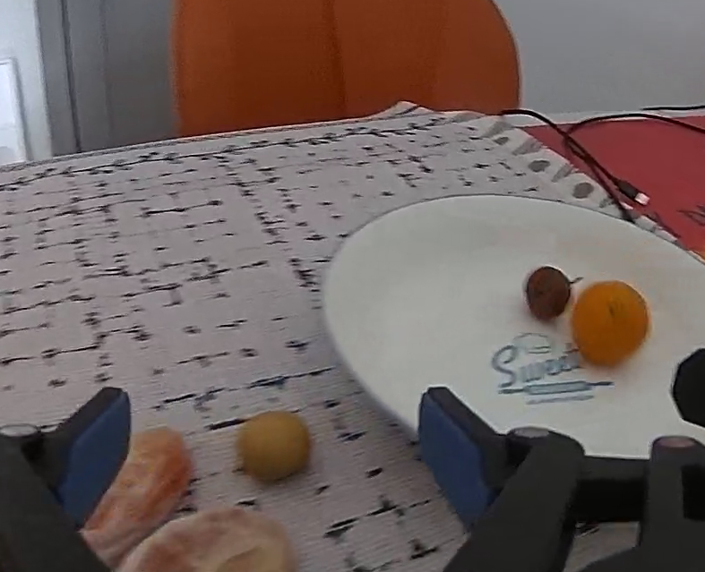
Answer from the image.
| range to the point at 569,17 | 109.1 cm |
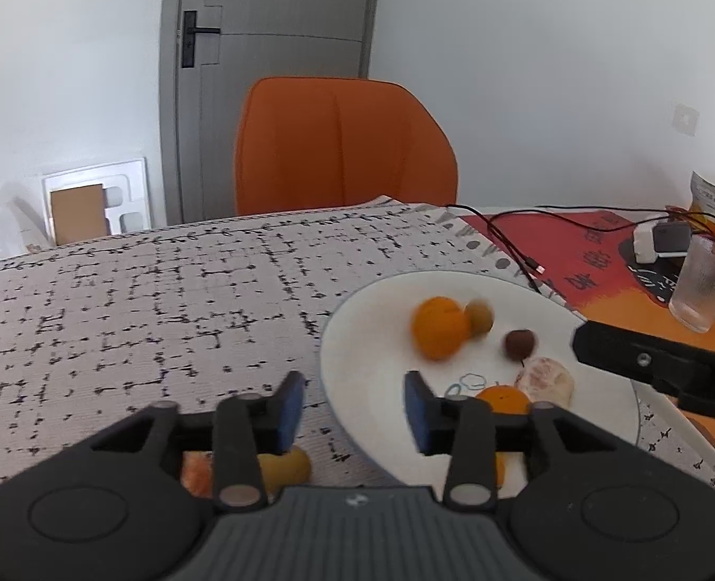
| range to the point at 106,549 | 4.0 cm |
